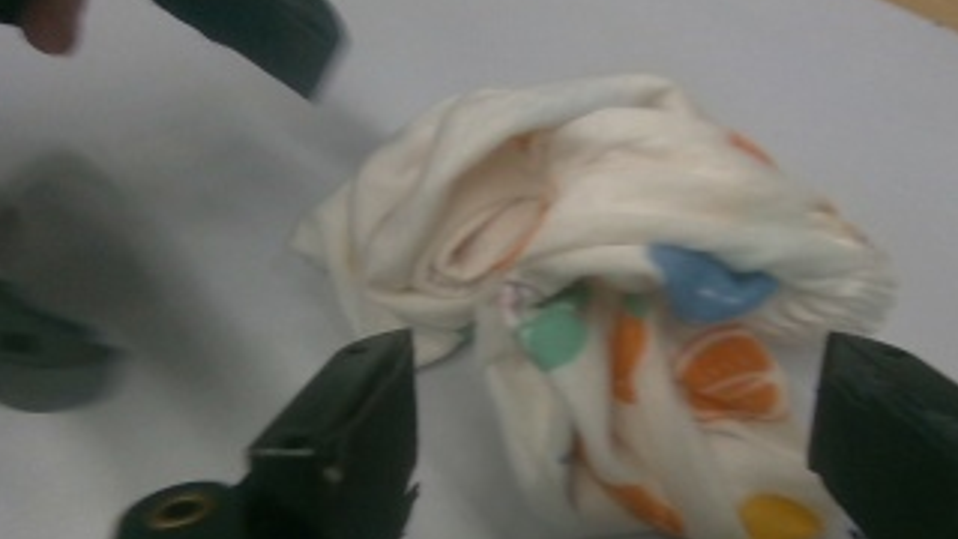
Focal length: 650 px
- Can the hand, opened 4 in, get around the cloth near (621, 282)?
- yep
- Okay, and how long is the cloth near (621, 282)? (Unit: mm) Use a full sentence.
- In the real world, the longest dimension of the cloth near (621, 282) is about 120 mm.
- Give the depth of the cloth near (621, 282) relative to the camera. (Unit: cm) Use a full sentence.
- Along the camera's viewing axis, the cloth near (621, 282) is 11.8 cm out.
